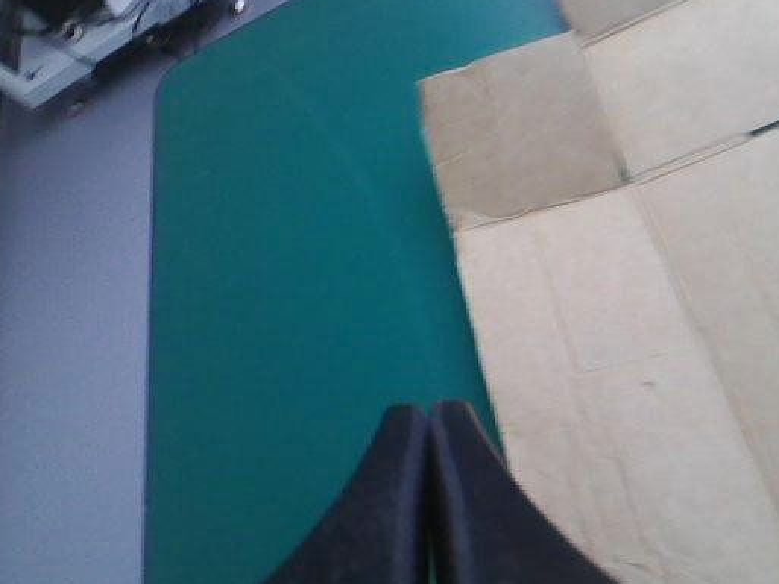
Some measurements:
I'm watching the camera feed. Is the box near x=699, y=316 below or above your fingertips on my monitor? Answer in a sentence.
In the picture, the box near x=699, y=316 is above the fingertips.
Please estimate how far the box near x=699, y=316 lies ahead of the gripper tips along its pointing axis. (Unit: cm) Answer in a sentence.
Looking down the gripper's axis, the fingertips are behind the box near x=699, y=316 by 20.8 centimeters.
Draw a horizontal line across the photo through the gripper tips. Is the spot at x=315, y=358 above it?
Yes.
